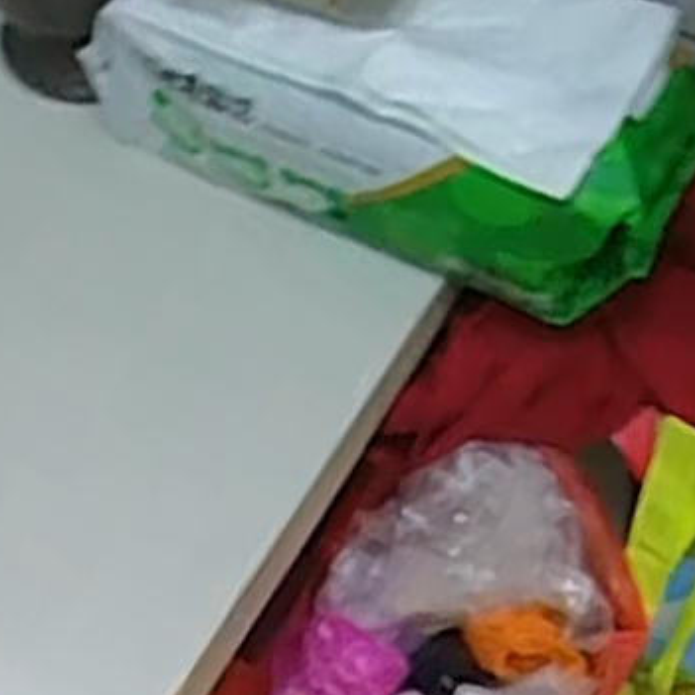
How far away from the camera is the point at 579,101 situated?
634 millimetres

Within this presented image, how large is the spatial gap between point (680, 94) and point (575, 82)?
4.8 cm

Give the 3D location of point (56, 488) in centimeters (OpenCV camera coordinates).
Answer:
(-17.2, 8.3, 86.8)

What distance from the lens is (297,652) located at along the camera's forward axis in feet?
2.512

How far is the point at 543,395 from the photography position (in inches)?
30.12

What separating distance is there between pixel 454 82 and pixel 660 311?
0.190 metres

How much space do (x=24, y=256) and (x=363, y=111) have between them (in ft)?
0.806

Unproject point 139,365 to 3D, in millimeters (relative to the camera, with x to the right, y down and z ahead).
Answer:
(-117, 10, 825)

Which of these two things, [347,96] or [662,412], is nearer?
[347,96]

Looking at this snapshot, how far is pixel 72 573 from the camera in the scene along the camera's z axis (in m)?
0.885

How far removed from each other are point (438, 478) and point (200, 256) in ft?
0.559

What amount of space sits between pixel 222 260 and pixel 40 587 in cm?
25.2

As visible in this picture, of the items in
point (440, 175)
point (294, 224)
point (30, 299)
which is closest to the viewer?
point (440, 175)

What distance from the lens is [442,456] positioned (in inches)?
30.55

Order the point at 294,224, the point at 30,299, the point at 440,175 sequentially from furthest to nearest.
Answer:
the point at 30,299, the point at 294,224, the point at 440,175

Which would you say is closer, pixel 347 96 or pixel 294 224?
pixel 347 96

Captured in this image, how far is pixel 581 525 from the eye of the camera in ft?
2.606

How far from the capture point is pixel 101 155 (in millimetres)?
759

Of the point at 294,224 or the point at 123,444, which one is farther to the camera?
the point at 123,444

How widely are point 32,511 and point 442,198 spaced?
362 millimetres

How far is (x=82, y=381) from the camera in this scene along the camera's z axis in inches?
32.90

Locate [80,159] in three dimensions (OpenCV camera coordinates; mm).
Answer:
(-141, -99, 764)

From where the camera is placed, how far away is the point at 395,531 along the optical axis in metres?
0.738
